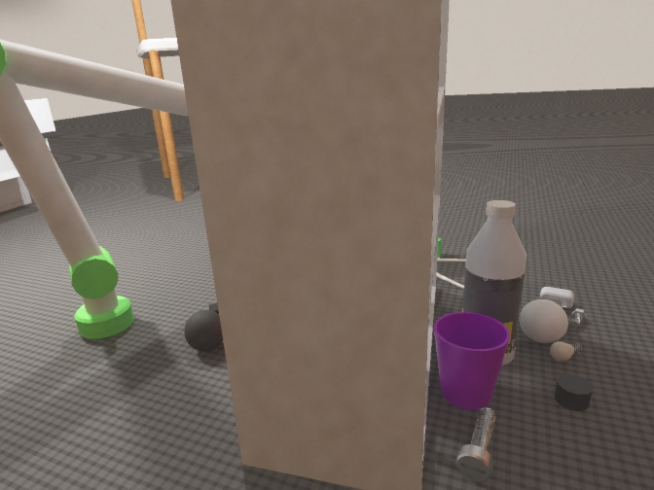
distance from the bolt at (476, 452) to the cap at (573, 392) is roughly 6.0 inches
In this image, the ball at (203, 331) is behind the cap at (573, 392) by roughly 4.0 inches.
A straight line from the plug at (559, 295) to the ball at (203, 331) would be 20.4 inches long.
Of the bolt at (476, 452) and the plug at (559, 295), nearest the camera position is the bolt.
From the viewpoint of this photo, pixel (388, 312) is 13.2 inches away.
